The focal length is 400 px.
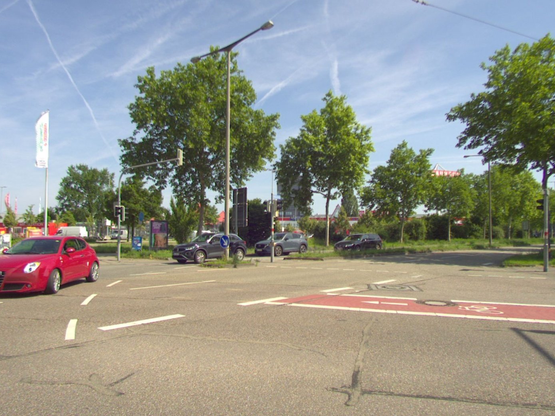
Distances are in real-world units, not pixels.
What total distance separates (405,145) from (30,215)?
2124 inches

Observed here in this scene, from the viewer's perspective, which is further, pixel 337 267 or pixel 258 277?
pixel 337 267

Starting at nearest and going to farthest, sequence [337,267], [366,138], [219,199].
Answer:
[337,267] < [219,199] < [366,138]

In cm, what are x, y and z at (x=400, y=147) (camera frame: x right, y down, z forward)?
(1471, -701, 4876)

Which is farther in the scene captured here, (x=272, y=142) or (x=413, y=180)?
(x=413, y=180)

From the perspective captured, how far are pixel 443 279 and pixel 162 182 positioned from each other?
21513 mm

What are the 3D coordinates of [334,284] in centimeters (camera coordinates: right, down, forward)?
(174, 231, 1237)

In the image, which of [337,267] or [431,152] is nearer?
[337,267]

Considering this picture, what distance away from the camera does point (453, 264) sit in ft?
67.4

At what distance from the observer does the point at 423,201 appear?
167ft

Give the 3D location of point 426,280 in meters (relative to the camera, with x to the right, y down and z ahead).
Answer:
(4.97, 2.37, 13.52)

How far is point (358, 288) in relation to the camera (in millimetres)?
11278

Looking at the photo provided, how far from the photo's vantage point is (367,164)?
36.3m

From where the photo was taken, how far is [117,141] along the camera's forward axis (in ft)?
85.2

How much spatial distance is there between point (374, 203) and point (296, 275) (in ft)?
124

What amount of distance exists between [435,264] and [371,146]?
17.1 metres

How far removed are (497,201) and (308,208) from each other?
4417 centimetres

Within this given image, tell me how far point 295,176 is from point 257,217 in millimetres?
6626

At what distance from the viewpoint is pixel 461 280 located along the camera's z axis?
1363 centimetres

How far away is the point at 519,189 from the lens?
255ft

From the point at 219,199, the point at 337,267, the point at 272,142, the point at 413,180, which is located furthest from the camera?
the point at 413,180

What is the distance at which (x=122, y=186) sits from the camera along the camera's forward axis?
38367 millimetres

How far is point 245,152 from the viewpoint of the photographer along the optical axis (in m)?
27.3
